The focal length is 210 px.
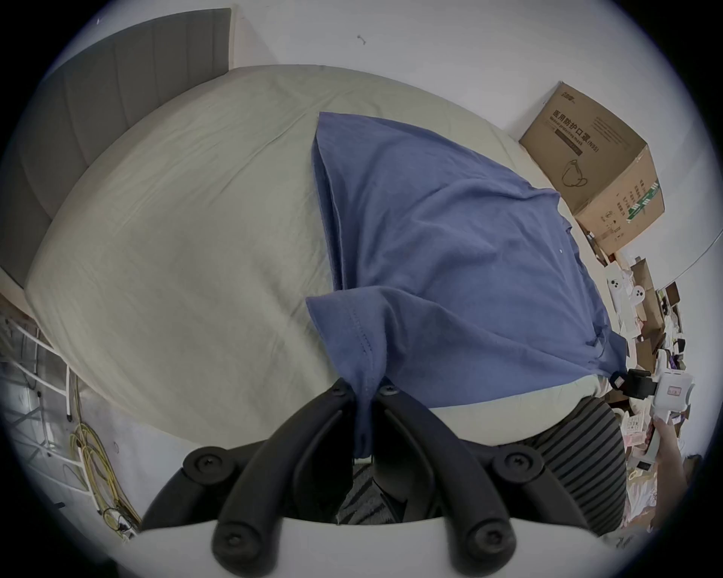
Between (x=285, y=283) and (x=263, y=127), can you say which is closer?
(x=285, y=283)

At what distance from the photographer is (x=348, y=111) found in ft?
1.022

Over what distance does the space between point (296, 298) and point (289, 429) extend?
0.102 meters

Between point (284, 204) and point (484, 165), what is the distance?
35.5 cm

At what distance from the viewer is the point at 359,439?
8.8 cm

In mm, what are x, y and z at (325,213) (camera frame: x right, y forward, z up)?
(-33, 188, 71)

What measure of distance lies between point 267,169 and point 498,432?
36.8 centimetres

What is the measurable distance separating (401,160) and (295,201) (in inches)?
6.21

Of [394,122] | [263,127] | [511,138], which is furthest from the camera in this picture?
[511,138]

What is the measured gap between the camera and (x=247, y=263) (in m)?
0.152

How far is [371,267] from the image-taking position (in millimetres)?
171

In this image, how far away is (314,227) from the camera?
180 mm

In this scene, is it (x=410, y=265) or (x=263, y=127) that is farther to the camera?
(x=263, y=127)

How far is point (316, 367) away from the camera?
0.446 feet

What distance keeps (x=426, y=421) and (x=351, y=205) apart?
18.7cm

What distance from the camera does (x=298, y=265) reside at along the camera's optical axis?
161 mm

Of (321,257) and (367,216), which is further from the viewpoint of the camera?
(367,216)

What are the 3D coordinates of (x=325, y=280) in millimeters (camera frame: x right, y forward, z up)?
(-28, 162, 7)

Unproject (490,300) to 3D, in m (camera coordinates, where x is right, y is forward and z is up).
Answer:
(0.131, 0.194, -0.010)

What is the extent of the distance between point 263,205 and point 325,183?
2.70 inches

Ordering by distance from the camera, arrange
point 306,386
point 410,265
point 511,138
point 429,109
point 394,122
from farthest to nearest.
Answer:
point 511,138 > point 429,109 > point 394,122 > point 410,265 > point 306,386

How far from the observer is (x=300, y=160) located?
21.5 cm

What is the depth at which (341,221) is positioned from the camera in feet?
0.605
